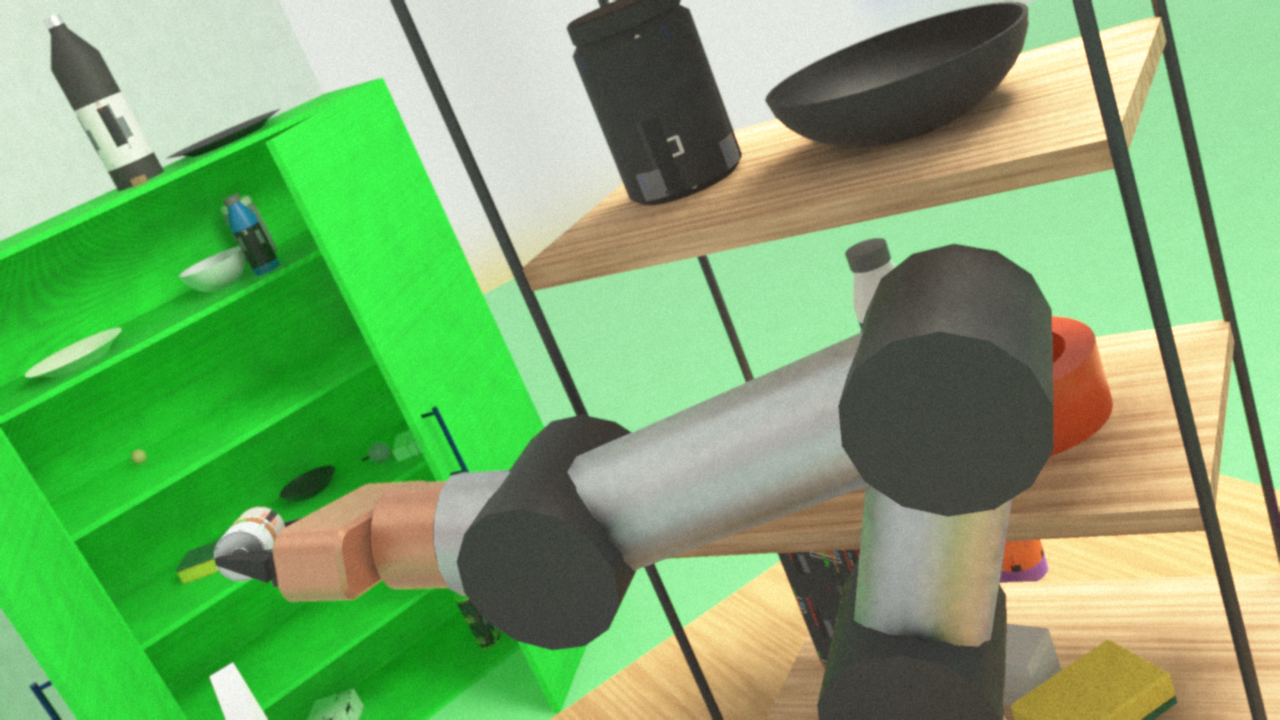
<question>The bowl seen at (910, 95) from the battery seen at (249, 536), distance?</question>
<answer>48 centimeters.</answer>
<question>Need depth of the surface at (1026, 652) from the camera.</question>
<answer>87 centimeters.</answer>
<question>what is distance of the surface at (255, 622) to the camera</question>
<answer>253 centimeters.</answer>
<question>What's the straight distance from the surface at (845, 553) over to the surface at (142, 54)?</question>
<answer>394 centimeters.</answer>
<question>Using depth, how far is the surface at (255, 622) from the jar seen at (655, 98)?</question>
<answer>207 centimeters.</answer>
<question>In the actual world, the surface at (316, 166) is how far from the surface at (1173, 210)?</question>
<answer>242 centimeters.</answer>
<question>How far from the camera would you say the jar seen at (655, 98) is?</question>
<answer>76 centimeters.</answer>
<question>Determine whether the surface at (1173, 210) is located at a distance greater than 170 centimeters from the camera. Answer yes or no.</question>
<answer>Yes.</answer>
